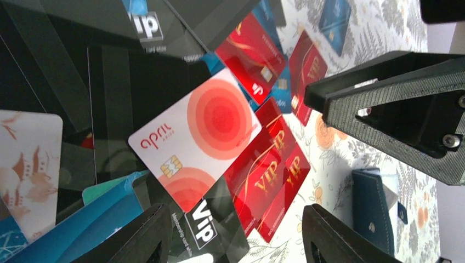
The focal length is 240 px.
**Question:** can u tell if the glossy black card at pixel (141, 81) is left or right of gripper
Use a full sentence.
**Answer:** In the photo, the glossy black card at pixel (141, 81) is found to the left of the gripper.

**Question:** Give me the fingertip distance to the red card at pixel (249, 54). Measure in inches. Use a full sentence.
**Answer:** Distance from the claw tips to the red card at pixel (249, 54) is estimated at 5.0 in.

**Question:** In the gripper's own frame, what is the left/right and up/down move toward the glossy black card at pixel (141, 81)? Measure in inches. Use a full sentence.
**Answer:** The alignment correction needed for the glossy black card at pixel (141, 81) in the gripper's own frame is 2.1 in to the left and 1.6 in up.

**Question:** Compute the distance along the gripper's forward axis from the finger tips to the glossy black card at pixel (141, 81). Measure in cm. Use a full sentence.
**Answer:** In the pointing direction, the distance still to close between the jaws and the glossy black card at pixel (141, 81) is 5.5 cm.

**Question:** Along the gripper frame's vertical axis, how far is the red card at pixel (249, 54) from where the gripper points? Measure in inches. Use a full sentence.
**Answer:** The TCP, moving up or down in the tool frame to center on the red card at pixel (249, 54), needs to go 1.9 in up.

